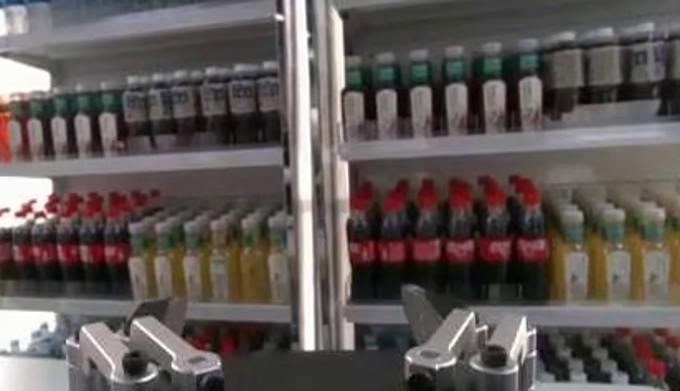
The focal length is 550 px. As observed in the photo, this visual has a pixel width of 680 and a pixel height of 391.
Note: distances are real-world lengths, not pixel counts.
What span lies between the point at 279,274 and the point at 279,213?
0.486 feet

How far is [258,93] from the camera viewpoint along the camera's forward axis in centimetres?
128.7

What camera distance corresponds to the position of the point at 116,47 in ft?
5.026

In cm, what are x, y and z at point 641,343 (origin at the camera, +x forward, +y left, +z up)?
(125.3, -64.4, -31.9)

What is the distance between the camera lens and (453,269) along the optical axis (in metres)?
1.200

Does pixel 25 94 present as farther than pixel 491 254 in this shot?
Yes

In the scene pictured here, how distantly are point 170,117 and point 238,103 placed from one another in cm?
18.3

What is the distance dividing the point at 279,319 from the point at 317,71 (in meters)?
0.563

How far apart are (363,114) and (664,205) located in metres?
0.654

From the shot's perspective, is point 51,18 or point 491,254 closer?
point 491,254

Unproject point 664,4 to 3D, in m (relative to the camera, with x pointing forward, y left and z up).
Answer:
(1.407, -0.786, 0.468)

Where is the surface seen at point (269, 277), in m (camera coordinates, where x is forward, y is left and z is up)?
(1.277, 0.168, -0.193)

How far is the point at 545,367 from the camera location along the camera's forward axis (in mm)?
1238

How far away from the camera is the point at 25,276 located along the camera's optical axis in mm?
1393

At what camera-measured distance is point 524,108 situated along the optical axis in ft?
3.872

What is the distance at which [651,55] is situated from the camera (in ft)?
3.697

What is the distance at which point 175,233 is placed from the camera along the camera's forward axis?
1328 mm

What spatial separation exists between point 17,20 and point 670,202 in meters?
1.653

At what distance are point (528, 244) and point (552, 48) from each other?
0.410 m

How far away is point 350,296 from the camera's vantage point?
4.075 ft
